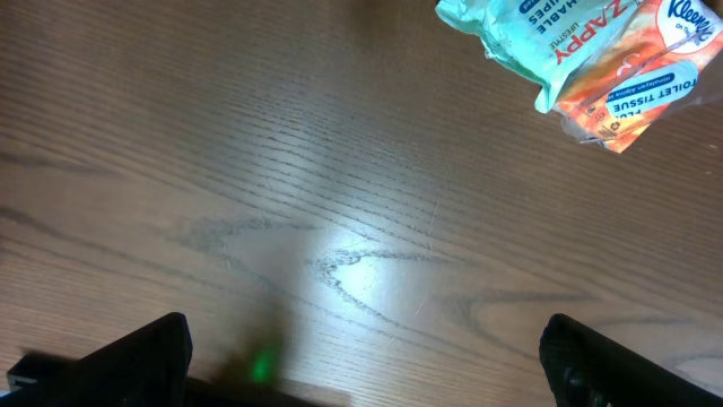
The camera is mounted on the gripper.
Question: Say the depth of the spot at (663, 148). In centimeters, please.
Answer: Its depth is about 23.2 centimeters.

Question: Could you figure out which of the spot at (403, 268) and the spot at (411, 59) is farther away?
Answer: The spot at (403, 268) is farther.

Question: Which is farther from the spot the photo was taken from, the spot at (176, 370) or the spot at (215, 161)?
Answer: The spot at (215, 161) is farther.

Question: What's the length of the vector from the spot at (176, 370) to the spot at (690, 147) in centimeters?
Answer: My estimate is 30.1 centimeters.

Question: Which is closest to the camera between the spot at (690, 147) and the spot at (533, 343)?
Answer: the spot at (690, 147)

